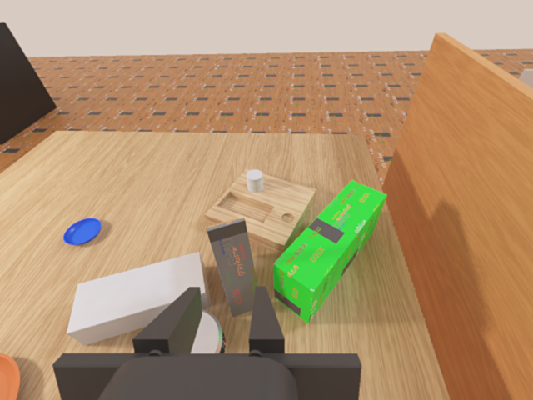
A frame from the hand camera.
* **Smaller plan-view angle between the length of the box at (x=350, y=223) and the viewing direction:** 43°
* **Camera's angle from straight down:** 46°
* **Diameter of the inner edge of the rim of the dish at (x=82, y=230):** 6 cm
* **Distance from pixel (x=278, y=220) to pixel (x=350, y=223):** 14 cm
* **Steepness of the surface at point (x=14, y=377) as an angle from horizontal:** 39°
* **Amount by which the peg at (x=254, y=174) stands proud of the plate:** 3 cm
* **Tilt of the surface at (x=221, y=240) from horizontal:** 78°
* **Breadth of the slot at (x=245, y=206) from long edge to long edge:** 5 cm
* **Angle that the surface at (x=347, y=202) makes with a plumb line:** 90°
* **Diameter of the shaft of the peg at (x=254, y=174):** 3 cm
